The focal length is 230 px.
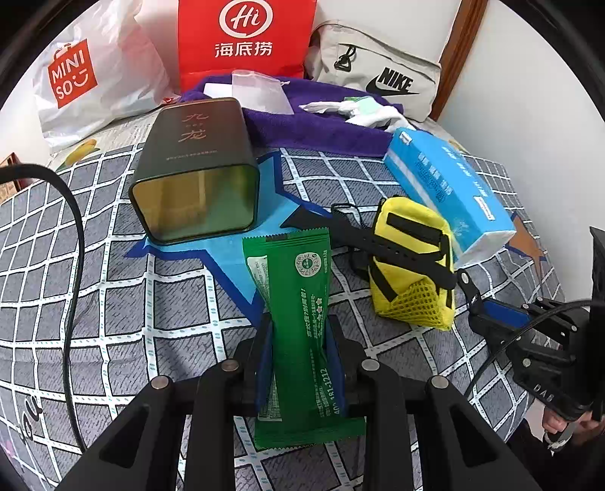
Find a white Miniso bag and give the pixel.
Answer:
(90,76)

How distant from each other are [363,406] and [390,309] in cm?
8.5

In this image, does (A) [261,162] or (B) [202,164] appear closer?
(B) [202,164]

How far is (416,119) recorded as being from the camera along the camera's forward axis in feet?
1.390

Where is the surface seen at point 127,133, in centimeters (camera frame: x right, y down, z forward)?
(-24.7, -18.7, 22.9)

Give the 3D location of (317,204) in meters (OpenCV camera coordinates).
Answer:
(0.016, -0.049, 0.192)

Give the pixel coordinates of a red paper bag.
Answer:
[246,38]

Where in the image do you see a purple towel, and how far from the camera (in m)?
(317, 124), 0.213 m

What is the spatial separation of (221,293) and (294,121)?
18.2 cm

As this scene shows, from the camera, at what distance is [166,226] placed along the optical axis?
138 millimetres

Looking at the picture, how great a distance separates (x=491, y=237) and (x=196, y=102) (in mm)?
287

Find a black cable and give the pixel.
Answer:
(81,241)

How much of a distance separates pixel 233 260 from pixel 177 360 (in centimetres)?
7.5

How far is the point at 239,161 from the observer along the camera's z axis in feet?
0.392

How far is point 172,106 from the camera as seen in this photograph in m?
0.152

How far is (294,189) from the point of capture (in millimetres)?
198

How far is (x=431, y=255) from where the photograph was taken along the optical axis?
156mm

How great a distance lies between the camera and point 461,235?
0.164 meters

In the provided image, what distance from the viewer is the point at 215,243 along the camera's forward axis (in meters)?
0.159

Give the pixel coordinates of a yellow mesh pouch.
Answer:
[411, 264]

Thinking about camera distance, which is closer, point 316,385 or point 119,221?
point 316,385

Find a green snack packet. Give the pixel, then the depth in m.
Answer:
(295,302), 0.109 m

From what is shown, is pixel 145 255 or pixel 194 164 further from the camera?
pixel 145 255
